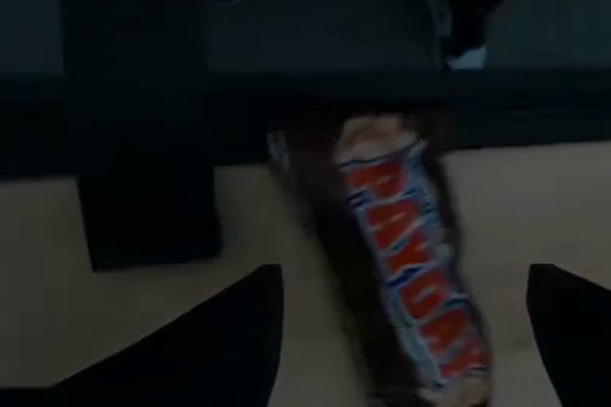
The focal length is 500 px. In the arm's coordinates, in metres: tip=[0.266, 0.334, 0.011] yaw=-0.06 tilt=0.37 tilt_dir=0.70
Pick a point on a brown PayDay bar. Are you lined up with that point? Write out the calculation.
Brown PayDay bar: at (403, 281)
Where the gripper would land: (397, 273)
Error right in the image ≈ 0.001 m
Error up in the image ≈ -0.002 m
Image right, in the arm's axes = (cos(yaw), sin(yaw)) = (cos(-0.06), sin(-0.06)) = (0.998, -0.060)
Image up, in the arm's axes = (-sin(yaw), cos(yaw)) = (0.060, 0.998)
Move = error right × image right + error up × image up = 0.001 × (0.998, -0.060) + (-0.002) × (0.060, 0.998) = (0.001, -0.002) m
New position = tip + move = (0.266, 0.334) + (0.001, -0.002) = (0.267, 0.332) m
Distance to move = √(0.001² + (-0.002)²) = 0.002 m
Lined up (within 0.02 m)? 0.002 < 0.02, so yes
